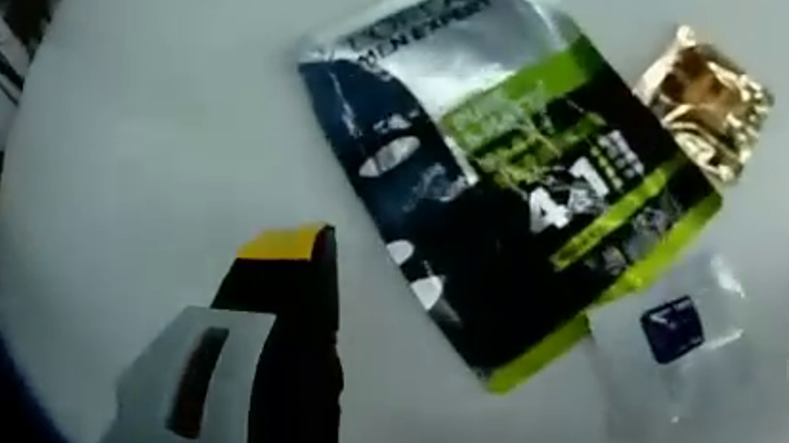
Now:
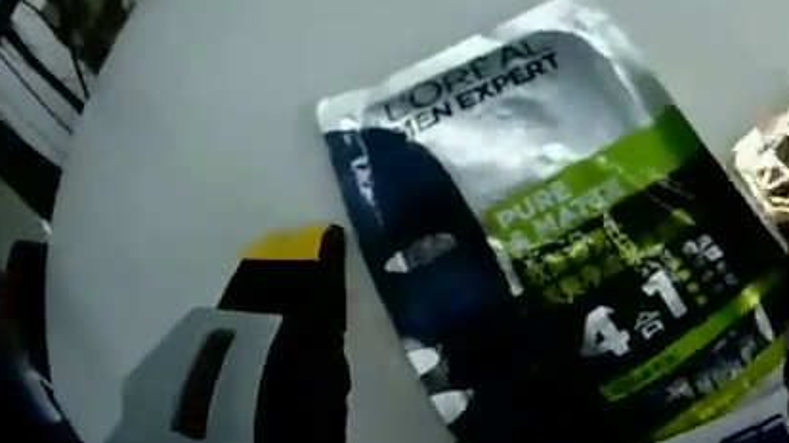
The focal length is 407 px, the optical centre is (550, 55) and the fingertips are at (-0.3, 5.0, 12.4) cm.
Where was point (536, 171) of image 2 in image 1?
[480, 84]
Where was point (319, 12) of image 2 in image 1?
out of view
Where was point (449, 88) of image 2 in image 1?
[404, 23]
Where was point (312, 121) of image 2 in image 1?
[284, 55]
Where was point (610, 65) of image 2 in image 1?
[531, 6]
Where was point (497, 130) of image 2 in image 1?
[446, 54]
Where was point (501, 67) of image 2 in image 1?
[445, 7]
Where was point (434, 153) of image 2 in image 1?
[395, 74]
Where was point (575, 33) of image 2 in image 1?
out of view
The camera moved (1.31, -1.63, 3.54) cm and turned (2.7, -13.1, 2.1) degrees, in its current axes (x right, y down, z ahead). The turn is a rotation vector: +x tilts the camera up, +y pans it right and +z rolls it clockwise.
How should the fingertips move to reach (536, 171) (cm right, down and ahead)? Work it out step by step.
Same point in image 1: (480, 84)
Lens distortion: small
Corrected for the turn = (480, 84) rotated by (-2.7, 13.1, -2.1) degrees = (575, 104)
Disparity in y = 104 - 171 = -67 px
Pixels from centre = 104 - 55 = 49 px
Depth = (focal length · move down - pixels from centre · move ahead) / disparity = (407 · (-1.63) - 49 · 3.54) / (-67) = (-663.41 - 173.46) / (-67) = -836.87 / (-67) = 12.5 cm
Right of the camera = (x - centre x) · depth / focal length = (536 - 550) · 12.5 / 407 = -0.4 cm
Down from the camera = (y - centre y) · depth / focal length = (171 - 55) · 12.5 / 407 = 3.6 cm
From the fingertips = (right, down, depth) - fingertips = (-0.4, 3.6, 12.5) - (-0.3, 5.0, 12.4) = (-0.1, -1.4, 0.1) cm
Between the fingers? maybe
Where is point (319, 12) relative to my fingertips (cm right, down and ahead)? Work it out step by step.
Same point in image 1: out of view, so can't triangulate
Depth ≈ 17.2 cm
Right of the camera ≈ -11.1 cm
Down from the camera ≈ -2.1 cm
From the fingertips = (right, down, depth) - fingertips = (-11.1, -2.1, 17.2) - (-0.3, 5.0, 12.4) = (-10.8, -7.1, 4.8) cm
Between the fingers? no
